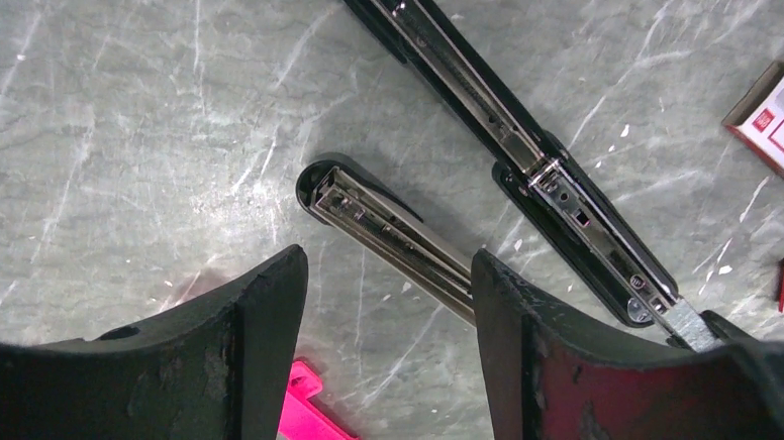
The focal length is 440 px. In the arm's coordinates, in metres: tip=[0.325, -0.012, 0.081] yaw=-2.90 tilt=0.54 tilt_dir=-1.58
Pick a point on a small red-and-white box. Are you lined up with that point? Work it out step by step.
Small red-and-white box: at (780, 119)
Spot straight below the gripper: (375, 196)
Offset right in the picture: about 0.212 m
Offset up in the picture: about 0.030 m
Picture right, in the arm's axes = (cos(yaw), sin(yaw)) = (cos(-2.90), sin(-2.90)) = (-0.971, -0.239)
Picture up, in the arm's axes = (-sin(yaw), cos(yaw)) = (0.239, -0.971)
Move = offset right * picture right + offset up * picture up = 0.212 * (-0.971, -0.239) + 0.030 * (0.239, -0.971) = (-0.199, -0.080) m
New position = tip + move = (0.325, -0.012) + (-0.199, -0.080) = (0.126, -0.092) m
Distance to move = sqrt((-0.199)^2 + (-0.080)^2) = 0.214 m
Lined up (within 0.02 m)? 0.214 >= 0.02, so no
